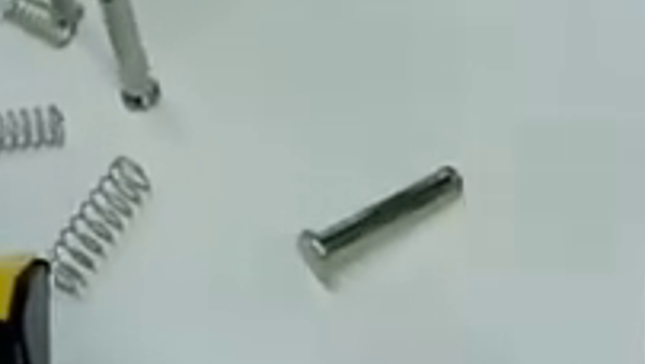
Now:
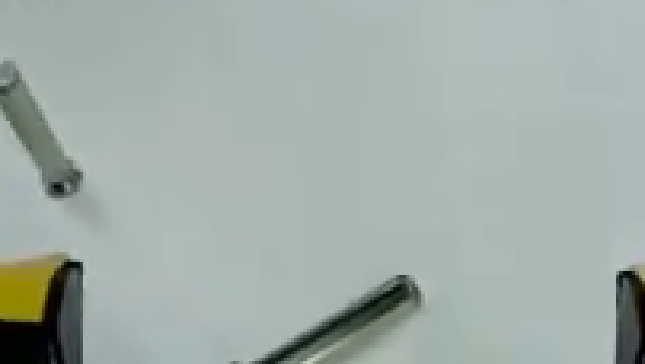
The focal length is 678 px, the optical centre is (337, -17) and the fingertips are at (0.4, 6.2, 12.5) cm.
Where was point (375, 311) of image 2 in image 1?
[422, 199]
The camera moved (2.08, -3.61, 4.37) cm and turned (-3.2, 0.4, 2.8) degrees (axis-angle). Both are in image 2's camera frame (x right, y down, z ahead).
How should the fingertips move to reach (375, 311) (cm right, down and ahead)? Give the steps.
In image 1: (422, 199)
Lens distortion: too large to triangulate
Estimated depth ≈ 18.3 cm
Right of the camera ≈ 1.1 cm
Down from the camera ≈ 9.7 cm
From the fingertips = (right, down, depth) - fingertips = (1.1, 9.7, 18.3) - (0.4, 6.2, 12.5) = (0.7, 3.5, 5.8) cm
Would the fingertips close on that exact spot? no
